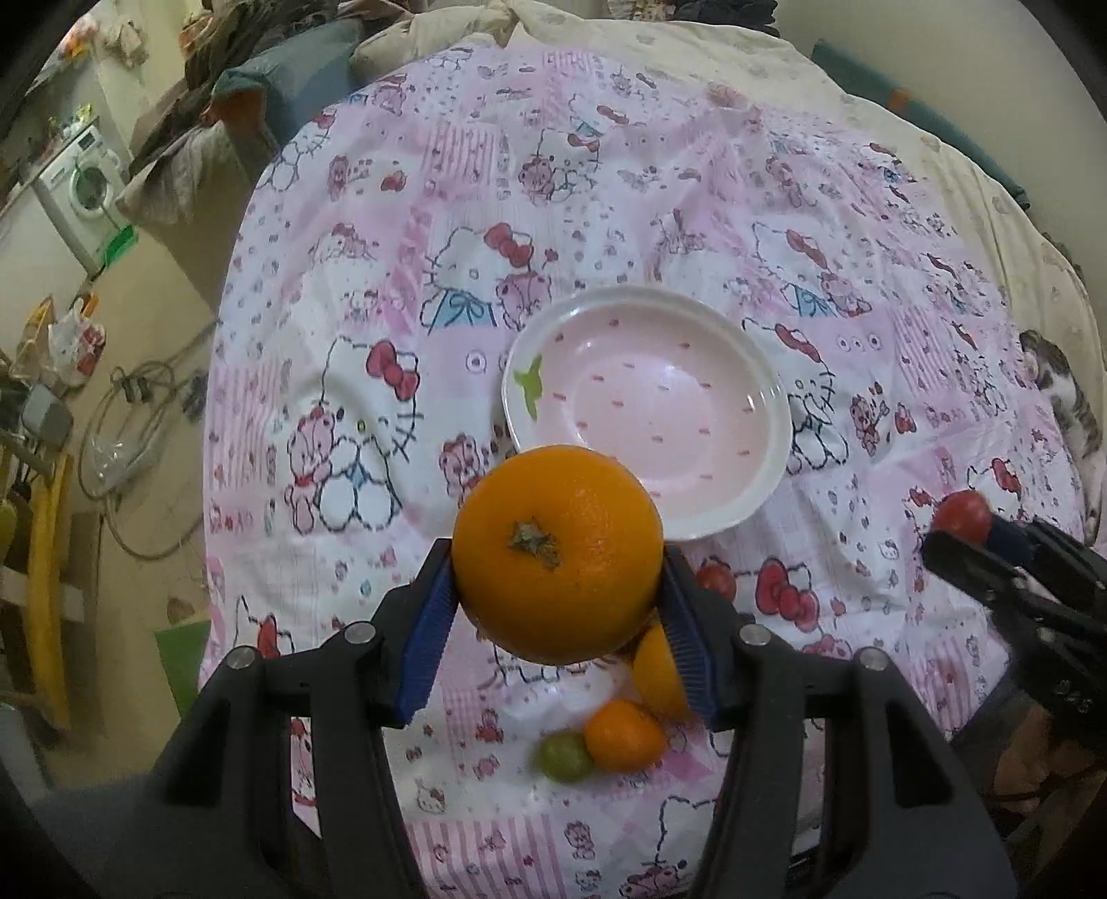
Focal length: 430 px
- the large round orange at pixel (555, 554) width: 5.4 cm
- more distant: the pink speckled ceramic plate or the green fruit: the pink speckled ceramic plate
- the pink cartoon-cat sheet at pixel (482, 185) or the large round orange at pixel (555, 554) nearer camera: the large round orange
